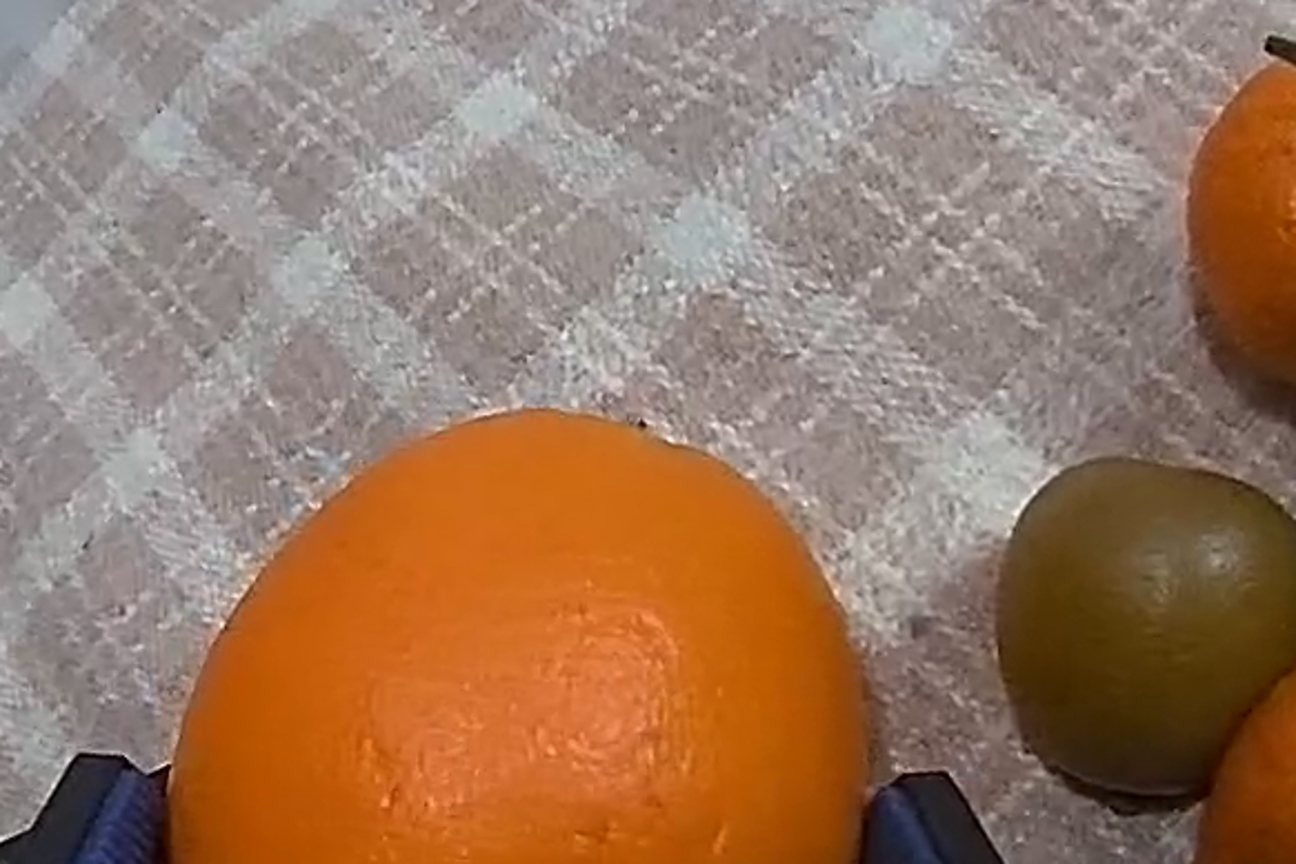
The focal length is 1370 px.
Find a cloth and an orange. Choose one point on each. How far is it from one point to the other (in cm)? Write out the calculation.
Cloth: pixel (728, 25), depth ≈ 19.0 cm
Orange: pixel (516, 778), depth ≈ 10.0 cm
Gap across the image ≈ 9.1 cm
Depth gap = 19.0 - 10.0 = 9.0 cm
Distance = sqrt(gap across the image^2 + depth gap^2) = sqrt(9.1^2 + 9.0^2) = 12.8 cm
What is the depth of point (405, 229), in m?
0.200
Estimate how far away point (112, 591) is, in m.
0.197
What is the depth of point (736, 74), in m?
0.186
